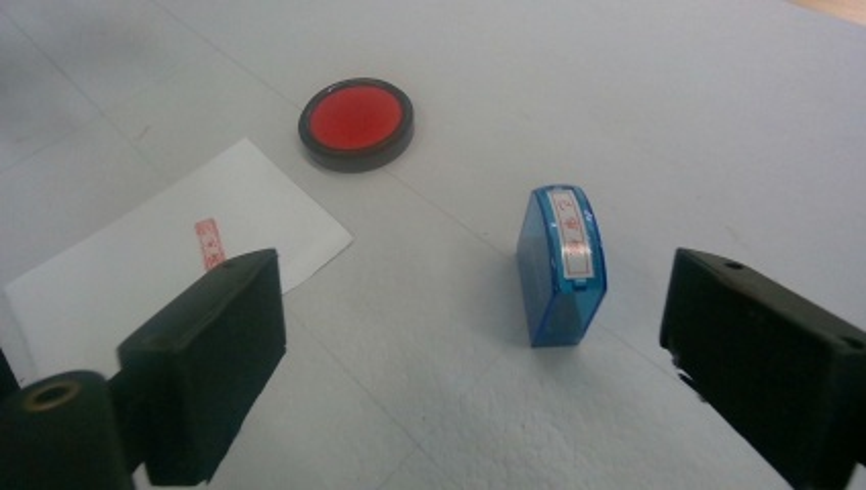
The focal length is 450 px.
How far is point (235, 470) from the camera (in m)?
0.18
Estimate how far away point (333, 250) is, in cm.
23.1
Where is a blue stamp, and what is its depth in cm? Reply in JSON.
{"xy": [560, 268], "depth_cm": 15.4}
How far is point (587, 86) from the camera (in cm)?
28.4
